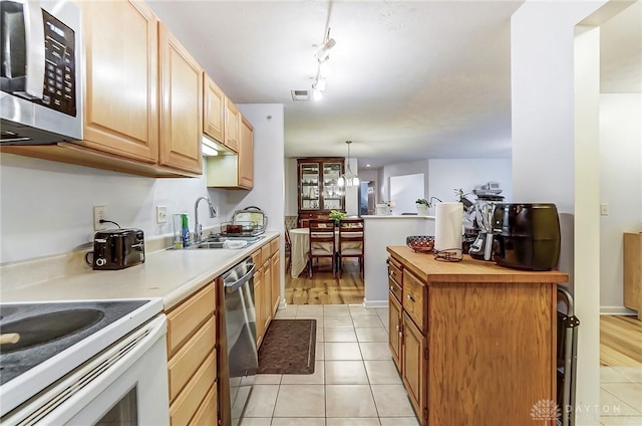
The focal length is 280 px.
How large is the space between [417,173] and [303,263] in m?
4.47

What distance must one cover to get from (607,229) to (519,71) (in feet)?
7.92

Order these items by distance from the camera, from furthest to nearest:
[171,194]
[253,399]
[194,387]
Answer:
1. [171,194]
2. [253,399]
3. [194,387]

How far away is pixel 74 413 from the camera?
0.53 meters

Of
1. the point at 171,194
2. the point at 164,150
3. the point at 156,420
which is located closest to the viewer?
the point at 156,420

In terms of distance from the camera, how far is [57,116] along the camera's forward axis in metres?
0.80

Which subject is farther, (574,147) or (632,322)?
(632,322)

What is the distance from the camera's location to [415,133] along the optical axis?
4.59m

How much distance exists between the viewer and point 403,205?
811 cm

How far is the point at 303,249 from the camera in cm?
470

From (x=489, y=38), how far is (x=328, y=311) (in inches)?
112

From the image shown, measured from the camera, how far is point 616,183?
2.90 m

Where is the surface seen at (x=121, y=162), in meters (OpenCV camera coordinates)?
(-0.87, -0.22, 1.22)

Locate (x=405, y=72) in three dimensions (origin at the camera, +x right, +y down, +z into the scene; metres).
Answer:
(0.74, -1.22, 2.45)

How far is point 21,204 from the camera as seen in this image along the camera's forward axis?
3.36 ft

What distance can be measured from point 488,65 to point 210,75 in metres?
2.41

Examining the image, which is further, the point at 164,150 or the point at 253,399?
the point at 253,399

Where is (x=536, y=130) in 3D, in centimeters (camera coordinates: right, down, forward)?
(116, -45, 151)

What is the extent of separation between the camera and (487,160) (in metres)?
7.14

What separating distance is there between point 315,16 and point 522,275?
1797 mm

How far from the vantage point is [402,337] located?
169cm

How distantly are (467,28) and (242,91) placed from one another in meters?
2.06

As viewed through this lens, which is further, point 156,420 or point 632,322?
point 632,322
